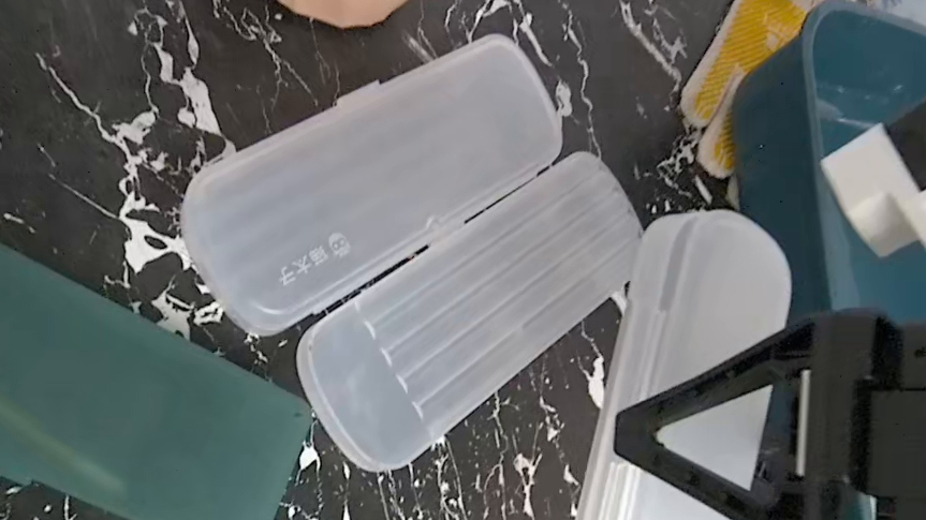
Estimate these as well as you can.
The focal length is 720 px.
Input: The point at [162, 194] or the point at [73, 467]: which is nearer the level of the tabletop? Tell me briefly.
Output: The point at [162, 194] is lower.
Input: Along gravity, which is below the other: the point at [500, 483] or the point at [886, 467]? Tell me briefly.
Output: It's the point at [500, 483].
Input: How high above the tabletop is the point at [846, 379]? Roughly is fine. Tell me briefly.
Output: It's 8 inches up.
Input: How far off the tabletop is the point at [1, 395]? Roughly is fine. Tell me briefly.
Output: Its height is 1 inch.
